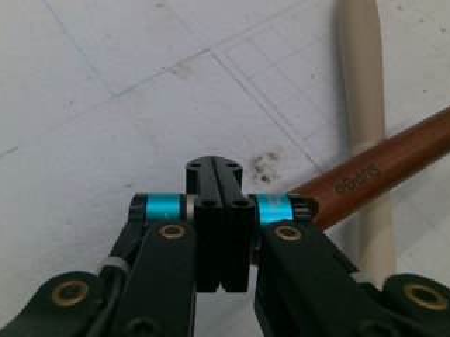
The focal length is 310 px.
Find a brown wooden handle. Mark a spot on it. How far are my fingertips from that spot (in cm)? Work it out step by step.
Where the fingertips would meet: pixel (207, 188), depth ≈ 11.4 cm
Brown wooden handle: pixel (377, 170), depth ≈ 12.6 cm
Forward = object depth - fingertip depth = 12.6 - 11.4 = 1.2 cm
Right of the fingertips ≈ 7.2 cm
Down from the fingertips ≈ -0.7 cm
Total distance = √(forward² + right² + down²) = √(1.2² + 7.2² + (-0.7)²) = 7.3 cm
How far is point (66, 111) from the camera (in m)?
0.164
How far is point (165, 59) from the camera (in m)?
0.181
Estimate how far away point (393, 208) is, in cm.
14.8
